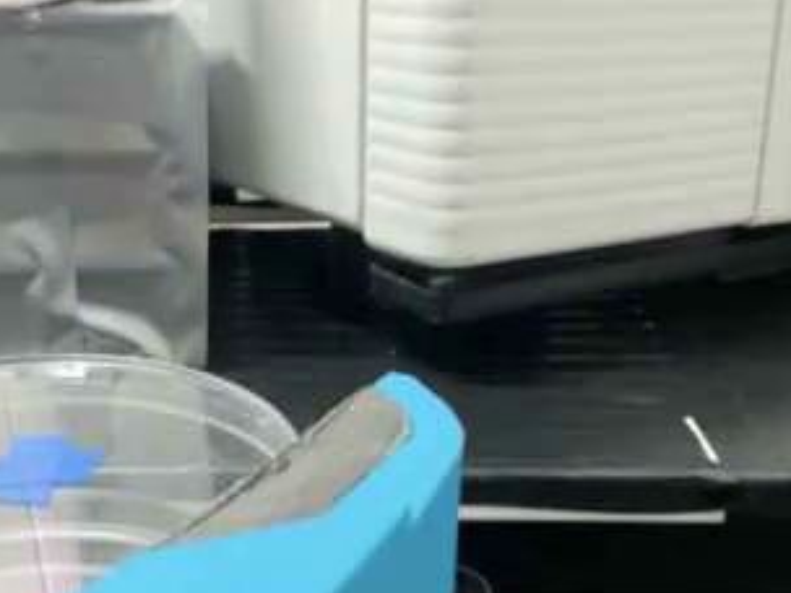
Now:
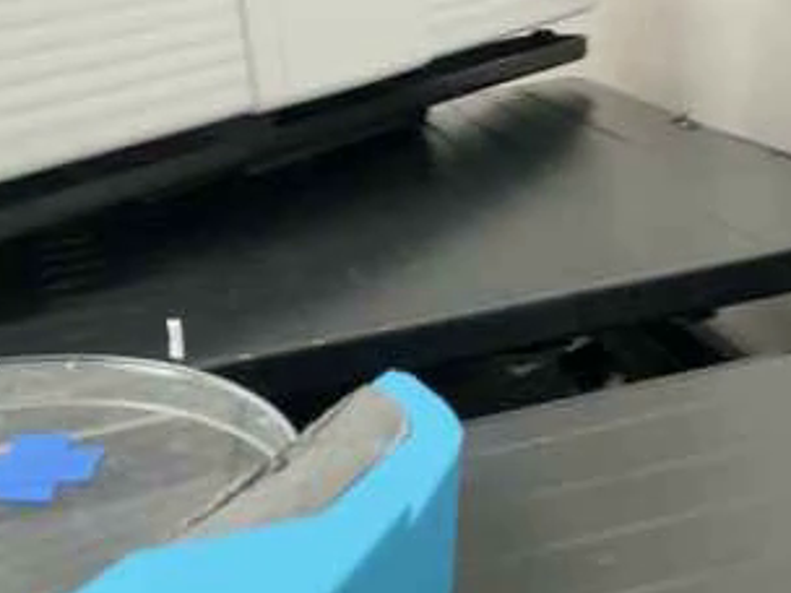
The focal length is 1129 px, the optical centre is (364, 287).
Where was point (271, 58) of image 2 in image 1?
[779, 173]
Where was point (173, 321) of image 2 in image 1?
[692, 422]
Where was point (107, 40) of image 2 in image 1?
[654, 138]
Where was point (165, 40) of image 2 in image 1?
[698, 144]
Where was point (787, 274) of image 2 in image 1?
out of view
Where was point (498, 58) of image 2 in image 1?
out of view
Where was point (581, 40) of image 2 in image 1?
out of view
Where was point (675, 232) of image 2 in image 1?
out of view
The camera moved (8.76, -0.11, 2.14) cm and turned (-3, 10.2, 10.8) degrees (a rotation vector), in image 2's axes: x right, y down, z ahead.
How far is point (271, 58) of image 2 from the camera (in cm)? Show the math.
Match in image 1: (779, 173)
Lens distortion: small
Corrected for the turn = (779, 173) rotated by (3, -10.2, -10.8) degrees = (534, 65)
Shift in x = 534 - 271 = 263 px
Pixels from centre = 534 - 364 = 170 px
Depth = (focal length * move right - pixels from centre * move ahead) / shift = (1129 * 8.76 - 170 * 2.14) / 263 = (9890.04 - 363.8) / 263 = 9526.24 / 263 = 36.2 cm
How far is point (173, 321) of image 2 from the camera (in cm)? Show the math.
Match in image 1: (692, 422)
Lens distortion: small
Corrected for the turn = (692, 422) rotated by (3, -10.2, -10.8) degrees = (496, 316)
Shift in x = 496 - 173 = 323 px
Pixels from centre = 496 - 364 = 132 px
Depth = (focal length * move right - pixels from centre * move ahead) / shift = (1129 * 8.76 - 132 * 2.14) / 323 = (9890.04 - 282.48) / 323 = 9607.56 / 323 = 29.7 cm
